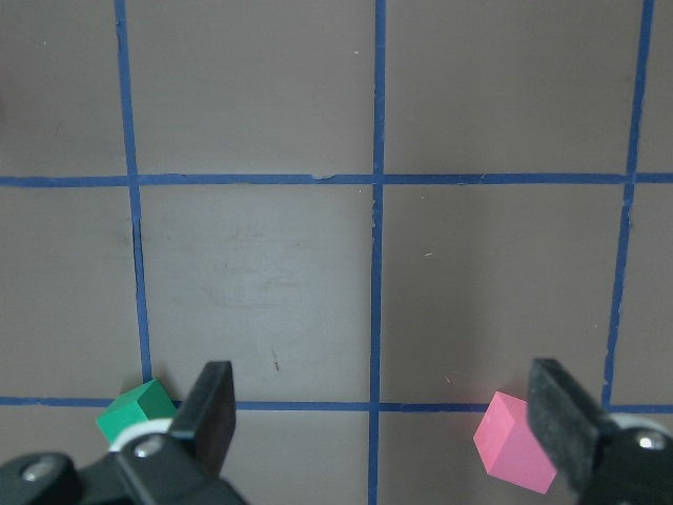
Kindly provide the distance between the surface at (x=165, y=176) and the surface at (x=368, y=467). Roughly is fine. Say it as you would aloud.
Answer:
Fourteen inches
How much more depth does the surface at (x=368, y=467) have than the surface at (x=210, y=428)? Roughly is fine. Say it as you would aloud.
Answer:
Sixteen inches
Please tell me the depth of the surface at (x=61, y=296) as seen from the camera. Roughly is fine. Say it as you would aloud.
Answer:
Twenty inches
